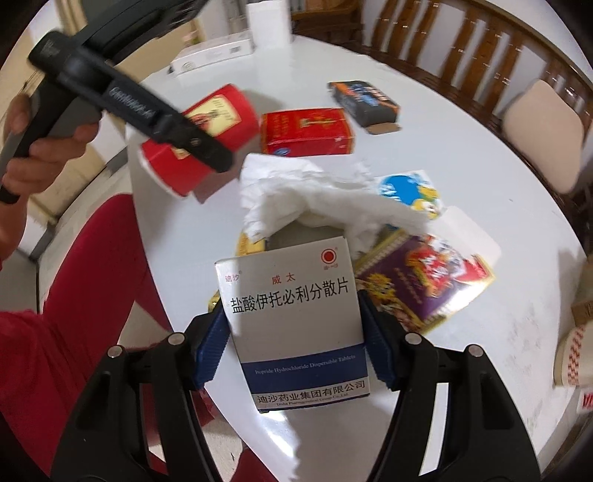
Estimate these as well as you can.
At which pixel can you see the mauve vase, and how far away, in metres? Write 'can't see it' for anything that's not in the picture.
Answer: can't see it
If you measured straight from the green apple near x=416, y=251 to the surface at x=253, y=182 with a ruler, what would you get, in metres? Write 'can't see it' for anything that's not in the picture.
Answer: can't see it
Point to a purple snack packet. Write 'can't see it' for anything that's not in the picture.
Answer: x=423, y=282
